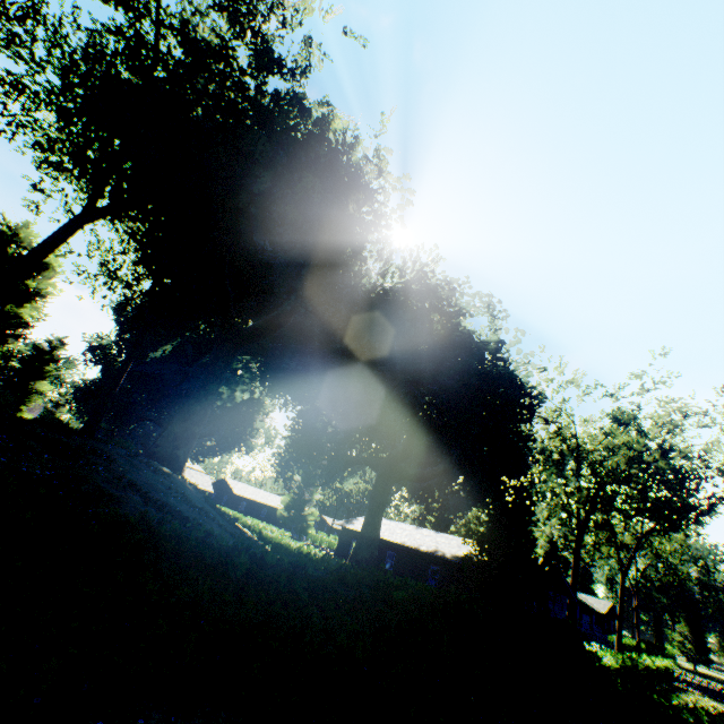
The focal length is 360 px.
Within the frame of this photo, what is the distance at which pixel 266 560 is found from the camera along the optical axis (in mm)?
6203

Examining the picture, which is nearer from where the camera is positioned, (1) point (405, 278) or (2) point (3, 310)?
(1) point (405, 278)

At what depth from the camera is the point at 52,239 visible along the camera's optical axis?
45.6ft

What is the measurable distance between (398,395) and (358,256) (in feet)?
36.5

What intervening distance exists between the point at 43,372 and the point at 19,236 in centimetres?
1666

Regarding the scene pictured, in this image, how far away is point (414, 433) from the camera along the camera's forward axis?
2859 cm

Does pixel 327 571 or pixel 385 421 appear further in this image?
pixel 385 421

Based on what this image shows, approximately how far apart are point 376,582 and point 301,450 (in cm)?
2412

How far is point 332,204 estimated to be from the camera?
2053 centimetres

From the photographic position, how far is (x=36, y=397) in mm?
48375

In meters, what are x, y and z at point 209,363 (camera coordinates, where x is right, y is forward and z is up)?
(-11.47, 27.30, -0.13)

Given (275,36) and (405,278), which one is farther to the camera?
(405,278)

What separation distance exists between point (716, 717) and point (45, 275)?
208 feet

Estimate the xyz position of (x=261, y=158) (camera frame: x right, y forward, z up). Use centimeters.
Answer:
(-399, 1441, 809)

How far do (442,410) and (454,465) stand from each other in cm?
696

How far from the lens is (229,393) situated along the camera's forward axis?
35.6 m

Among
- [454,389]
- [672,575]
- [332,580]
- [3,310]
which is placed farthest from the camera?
[672,575]

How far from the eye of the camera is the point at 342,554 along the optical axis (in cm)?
3922

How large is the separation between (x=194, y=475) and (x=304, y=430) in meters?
37.4

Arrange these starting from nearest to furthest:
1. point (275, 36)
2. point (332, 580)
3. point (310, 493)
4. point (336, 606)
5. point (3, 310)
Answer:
1. point (336, 606)
2. point (332, 580)
3. point (275, 36)
4. point (3, 310)
5. point (310, 493)

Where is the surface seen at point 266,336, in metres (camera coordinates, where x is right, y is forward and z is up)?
(-6.96, 26.36, 1.85)

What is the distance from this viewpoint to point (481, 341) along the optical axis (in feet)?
92.0

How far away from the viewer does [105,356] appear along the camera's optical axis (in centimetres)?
4950
